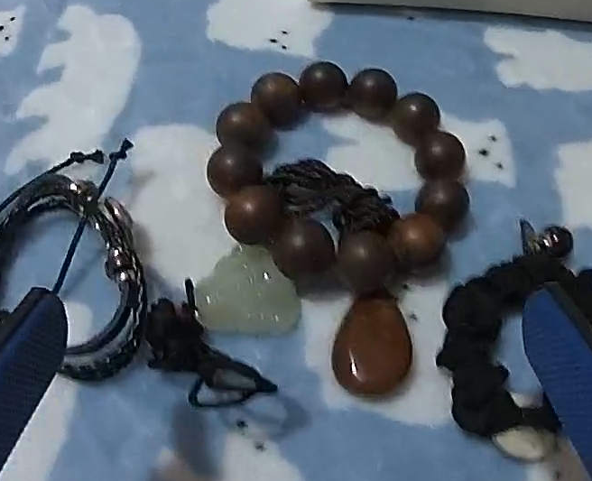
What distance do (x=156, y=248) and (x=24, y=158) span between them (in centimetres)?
6.8

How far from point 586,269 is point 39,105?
220 mm

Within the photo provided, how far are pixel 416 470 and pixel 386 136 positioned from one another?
12.3 centimetres

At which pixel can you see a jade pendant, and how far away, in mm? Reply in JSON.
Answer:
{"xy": [247, 305], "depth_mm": 175}

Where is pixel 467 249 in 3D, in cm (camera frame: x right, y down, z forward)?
(6.1, 0.4, 19.1)

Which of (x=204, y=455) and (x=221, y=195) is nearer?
(x=204, y=455)

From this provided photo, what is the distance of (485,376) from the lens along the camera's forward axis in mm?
156

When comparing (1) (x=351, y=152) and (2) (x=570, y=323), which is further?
(1) (x=351, y=152)

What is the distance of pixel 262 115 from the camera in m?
0.198

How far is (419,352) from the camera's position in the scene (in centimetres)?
17.5

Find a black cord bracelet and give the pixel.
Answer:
(61,273)

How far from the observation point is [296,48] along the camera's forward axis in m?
0.231

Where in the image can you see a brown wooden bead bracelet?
(337,183)

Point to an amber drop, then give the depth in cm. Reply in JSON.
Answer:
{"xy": [372, 356], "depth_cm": 16.5}

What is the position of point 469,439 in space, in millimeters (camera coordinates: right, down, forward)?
(54, 64, 162)

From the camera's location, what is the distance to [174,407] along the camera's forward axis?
0.164m

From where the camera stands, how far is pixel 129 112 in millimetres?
211

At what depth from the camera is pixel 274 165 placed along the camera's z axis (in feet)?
0.668

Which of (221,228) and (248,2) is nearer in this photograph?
(221,228)

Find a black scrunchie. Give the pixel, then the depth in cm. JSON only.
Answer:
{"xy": [482, 360], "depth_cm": 15.9}

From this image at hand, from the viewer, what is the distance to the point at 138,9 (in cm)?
23.7

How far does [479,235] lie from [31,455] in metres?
0.169
